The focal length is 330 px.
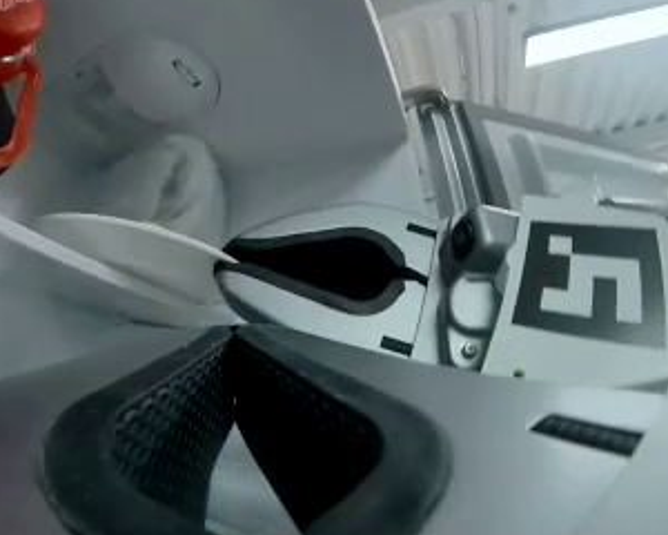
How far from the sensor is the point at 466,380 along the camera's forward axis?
83mm

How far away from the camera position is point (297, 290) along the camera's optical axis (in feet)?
0.53

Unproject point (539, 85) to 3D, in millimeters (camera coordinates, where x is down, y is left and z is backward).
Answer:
(-1181, -1590, -2170)

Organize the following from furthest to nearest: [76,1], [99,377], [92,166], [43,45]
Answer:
1. [92,166]
2. [43,45]
3. [76,1]
4. [99,377]

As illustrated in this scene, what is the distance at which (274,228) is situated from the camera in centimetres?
18.1

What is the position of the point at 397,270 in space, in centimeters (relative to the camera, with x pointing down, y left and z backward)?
(0.2, -3.1, -17.3)

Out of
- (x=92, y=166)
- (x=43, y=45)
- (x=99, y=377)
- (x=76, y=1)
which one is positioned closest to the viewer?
(x=99, y=377)

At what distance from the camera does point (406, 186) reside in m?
0.37

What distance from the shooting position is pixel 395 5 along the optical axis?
1426mm

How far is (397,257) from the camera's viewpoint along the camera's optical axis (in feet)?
0.57

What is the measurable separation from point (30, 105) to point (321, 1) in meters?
0.23

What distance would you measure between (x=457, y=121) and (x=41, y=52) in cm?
46.9

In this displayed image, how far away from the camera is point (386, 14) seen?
1429 mm

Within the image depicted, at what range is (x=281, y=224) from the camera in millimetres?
183

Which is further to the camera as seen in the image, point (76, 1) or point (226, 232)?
point (226, 232)

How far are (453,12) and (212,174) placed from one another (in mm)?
1763

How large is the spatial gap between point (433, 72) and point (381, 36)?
2194mm

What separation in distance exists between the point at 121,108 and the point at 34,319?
11.23 inches

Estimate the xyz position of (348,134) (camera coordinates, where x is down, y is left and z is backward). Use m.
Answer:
(-0.148, -0.021, -0.368)

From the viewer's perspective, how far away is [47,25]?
0.561ft

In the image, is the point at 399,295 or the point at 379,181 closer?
the point at 399,295

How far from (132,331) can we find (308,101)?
39.1cm
